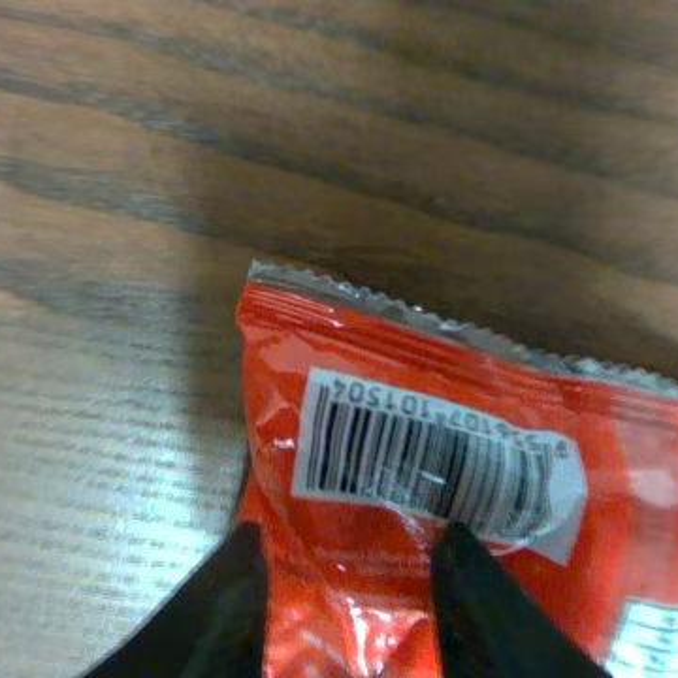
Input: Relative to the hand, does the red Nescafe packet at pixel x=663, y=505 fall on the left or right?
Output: Right
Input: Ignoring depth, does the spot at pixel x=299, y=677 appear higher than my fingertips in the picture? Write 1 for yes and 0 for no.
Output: 0
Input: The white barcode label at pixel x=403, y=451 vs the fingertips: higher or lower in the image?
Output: Higher
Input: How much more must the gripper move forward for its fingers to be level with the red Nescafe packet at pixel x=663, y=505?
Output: 1 cm
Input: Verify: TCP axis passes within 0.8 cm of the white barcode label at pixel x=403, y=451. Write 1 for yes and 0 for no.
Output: 0
